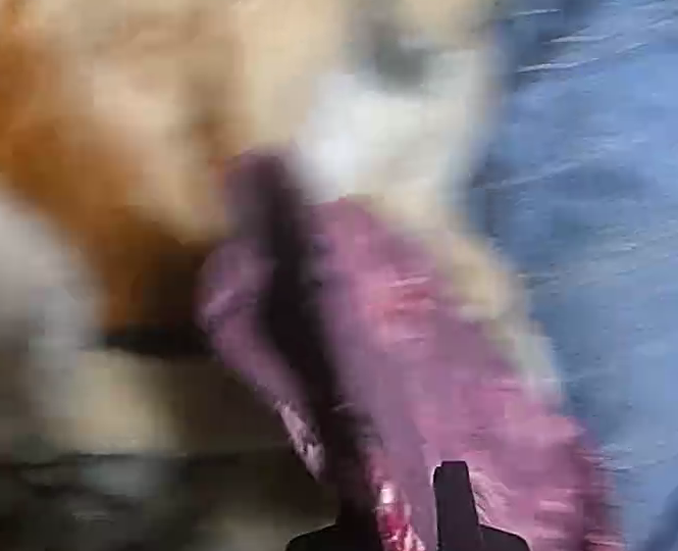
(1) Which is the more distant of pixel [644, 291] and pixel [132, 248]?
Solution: pixel [644, 291]
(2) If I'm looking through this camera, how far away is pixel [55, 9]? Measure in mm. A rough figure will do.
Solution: 100
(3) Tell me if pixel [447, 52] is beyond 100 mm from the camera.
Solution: Yep.
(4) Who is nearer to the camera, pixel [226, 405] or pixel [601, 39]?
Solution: pixel [226, 405]
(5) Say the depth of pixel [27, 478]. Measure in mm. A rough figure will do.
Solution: 118
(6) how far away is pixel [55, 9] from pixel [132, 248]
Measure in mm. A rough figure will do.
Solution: 53
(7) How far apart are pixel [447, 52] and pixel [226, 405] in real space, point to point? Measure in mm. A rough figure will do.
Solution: 200
